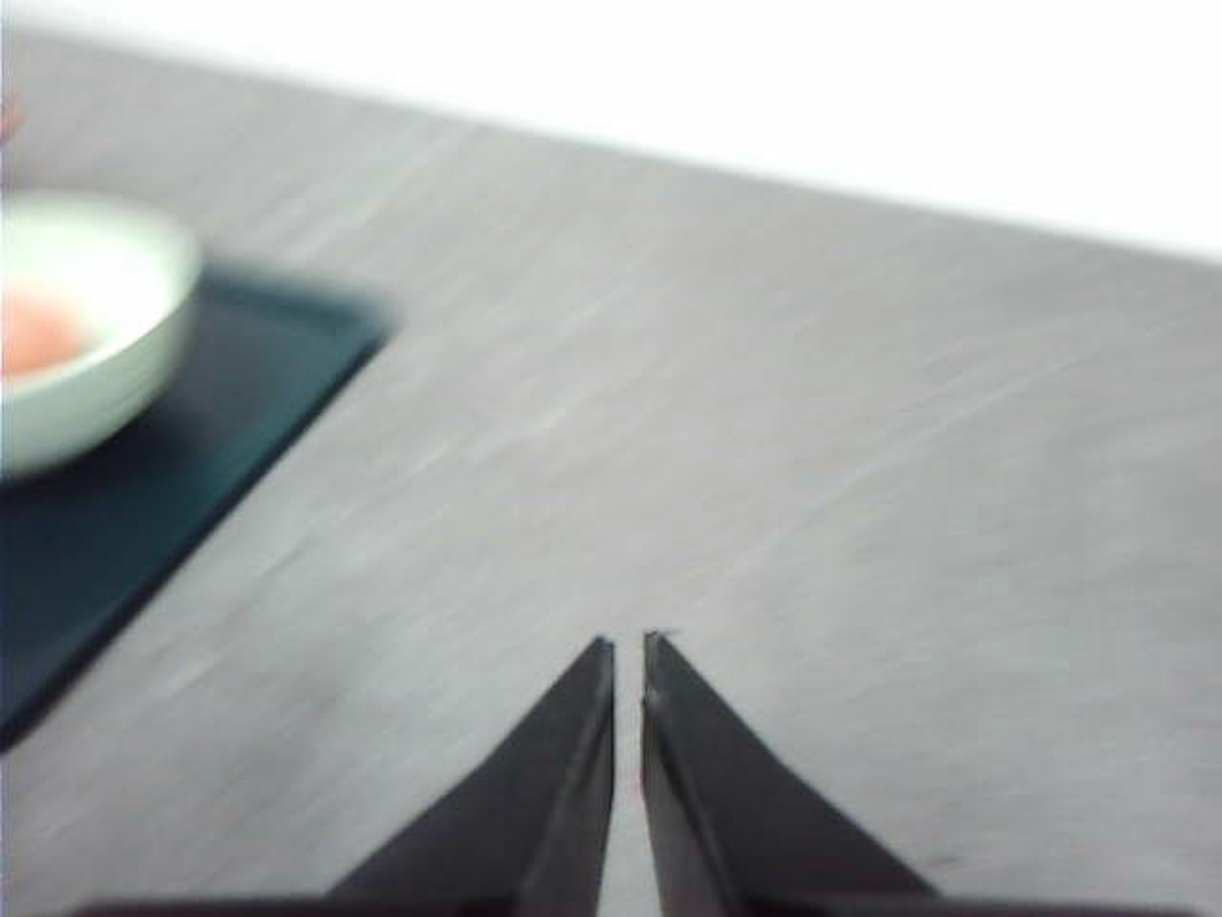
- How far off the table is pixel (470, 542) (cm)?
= 0.0
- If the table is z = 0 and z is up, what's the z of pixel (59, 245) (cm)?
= 5.8
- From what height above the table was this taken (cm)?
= 24.0
